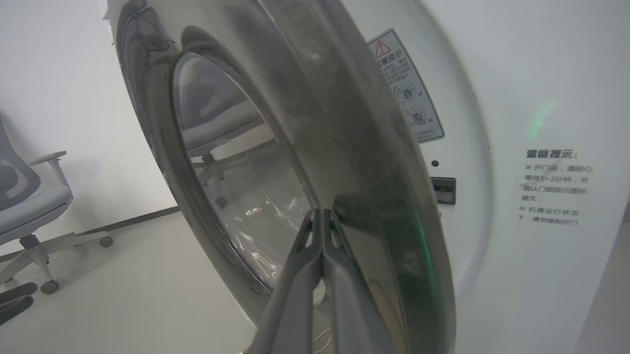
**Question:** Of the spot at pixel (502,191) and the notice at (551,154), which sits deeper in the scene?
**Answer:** The spot at pixel (502,191)

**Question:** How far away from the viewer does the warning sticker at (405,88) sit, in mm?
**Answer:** 170 millimeters

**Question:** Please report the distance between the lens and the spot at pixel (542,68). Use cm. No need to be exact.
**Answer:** 11 centimeters

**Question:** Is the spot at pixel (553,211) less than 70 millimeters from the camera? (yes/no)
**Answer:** No

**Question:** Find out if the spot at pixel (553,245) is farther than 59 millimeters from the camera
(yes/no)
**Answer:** Yes

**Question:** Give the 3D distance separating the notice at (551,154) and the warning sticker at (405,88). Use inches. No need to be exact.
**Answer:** 4 inches

